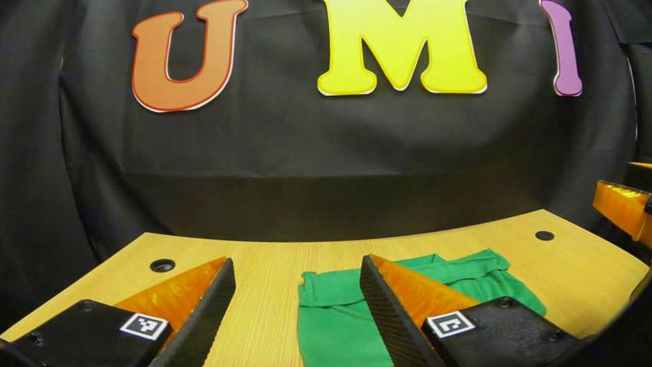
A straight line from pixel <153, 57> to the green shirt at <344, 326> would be 26.2 in long.
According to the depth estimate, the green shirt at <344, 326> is 11.0 in from the camera.
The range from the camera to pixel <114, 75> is 13.8 in.
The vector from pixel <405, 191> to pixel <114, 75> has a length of 28.4 in.
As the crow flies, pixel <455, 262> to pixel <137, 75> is 31.2 in.
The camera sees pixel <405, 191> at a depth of 18.3 in.
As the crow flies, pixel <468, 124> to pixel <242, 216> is 19.8 in.
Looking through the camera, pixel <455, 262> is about 15.8 in away.
